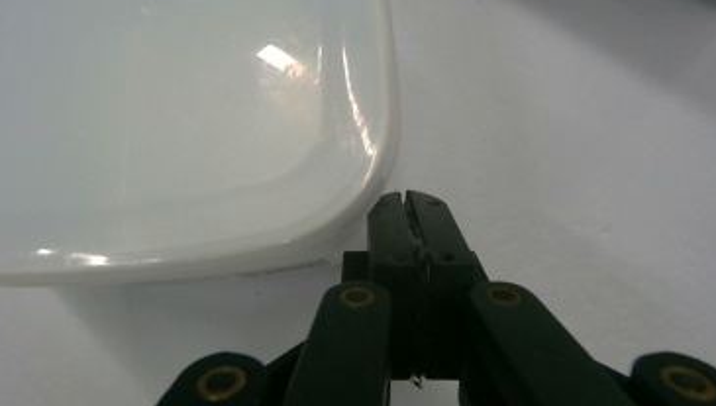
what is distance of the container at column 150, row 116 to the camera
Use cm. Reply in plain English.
Looks like 17.2 centimeters.

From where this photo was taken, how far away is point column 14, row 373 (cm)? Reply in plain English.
15.4 centimeters.

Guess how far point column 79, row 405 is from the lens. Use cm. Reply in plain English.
14.9 centimeters.

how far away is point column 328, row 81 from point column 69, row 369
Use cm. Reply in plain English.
Somewhere around 14.1 centimeters.

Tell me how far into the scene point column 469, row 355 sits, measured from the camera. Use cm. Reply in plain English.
I'd say 7.2 centimeters.

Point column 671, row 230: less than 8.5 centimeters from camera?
no

